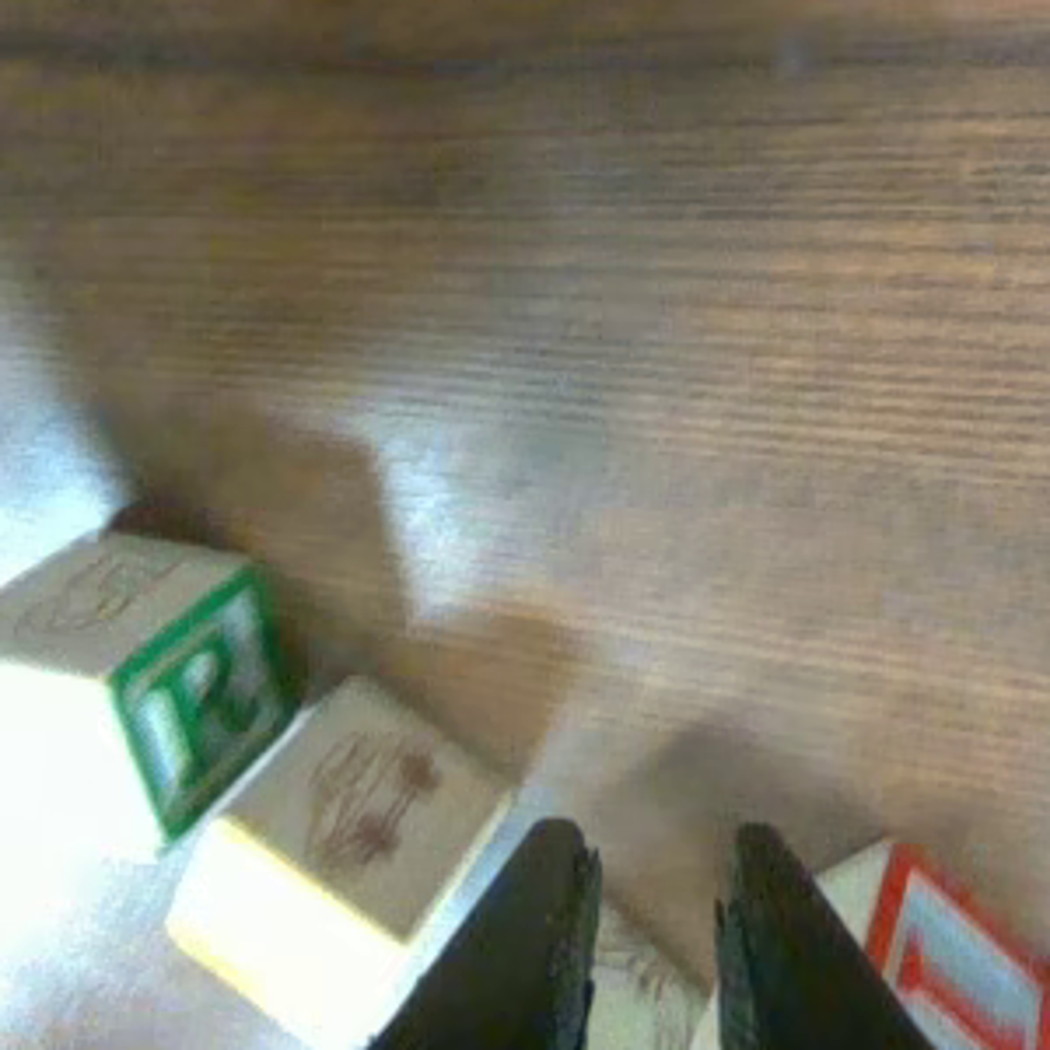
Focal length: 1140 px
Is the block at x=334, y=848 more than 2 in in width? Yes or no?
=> no
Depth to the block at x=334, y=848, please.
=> About 14.7 cm.
